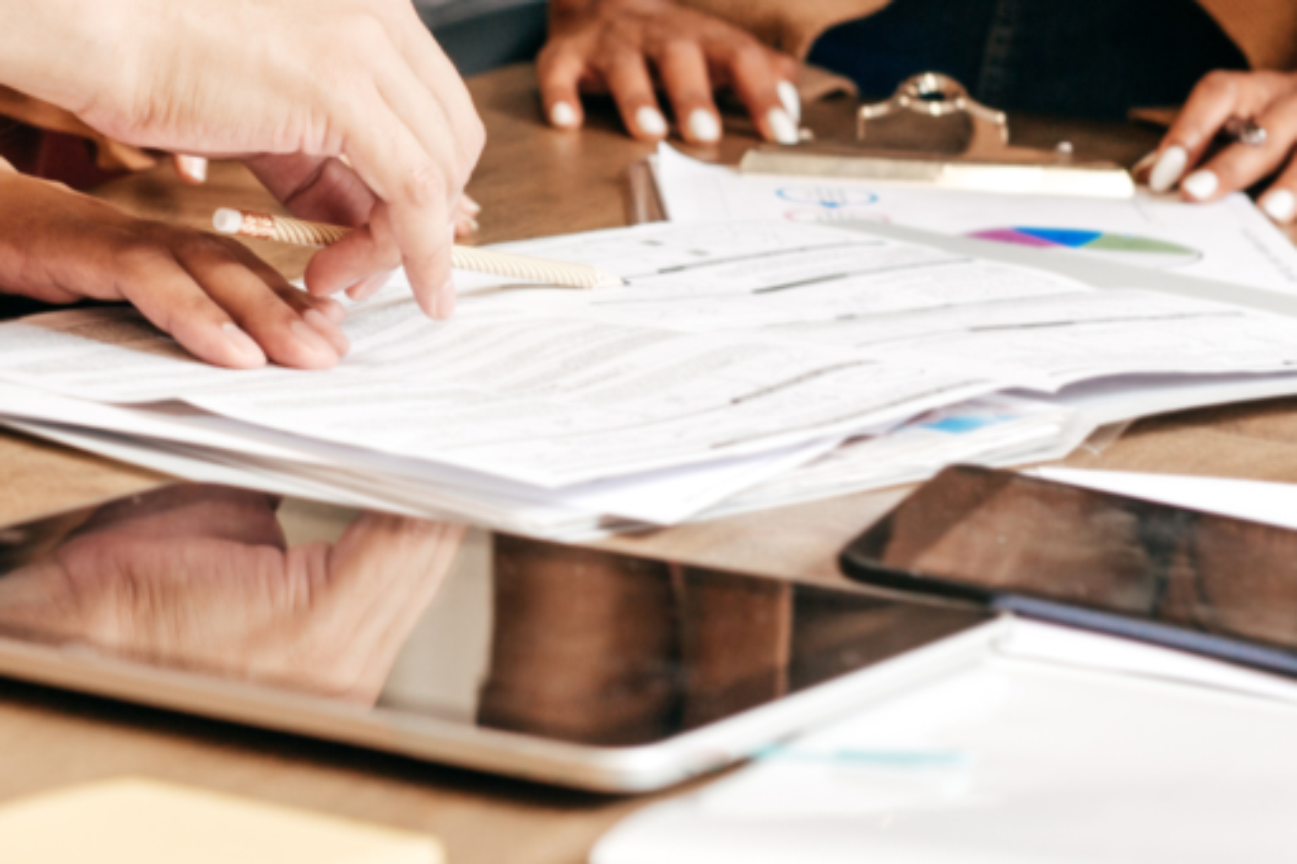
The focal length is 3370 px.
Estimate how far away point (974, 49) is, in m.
1.502
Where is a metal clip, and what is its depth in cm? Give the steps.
Pixel: (936, 107)
Edge pixels: (860, 105), (1006, 117)
Apparent span = sqrt((1006 - 860)**2 + (117 - 105)**2) = 146 px
Real span ~ 5.8 cm
Distance = focal length * real span / apparent span = 3370 * 5.8 / 146 = 133.9 cm
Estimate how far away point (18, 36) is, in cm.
90.6
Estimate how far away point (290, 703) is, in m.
0.741
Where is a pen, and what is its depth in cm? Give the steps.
Pixel: (457, 257)
Edge pixels: (214, 216), (619, 285)
Apparent span = sqrt((619 - 214)**2 + (285 - 216)**2) = 411 px
Real span ~ 12.1 cm
Distance = focal length * real span / apparent span = 3370 * 12.1 / 411 = 99.2 cm
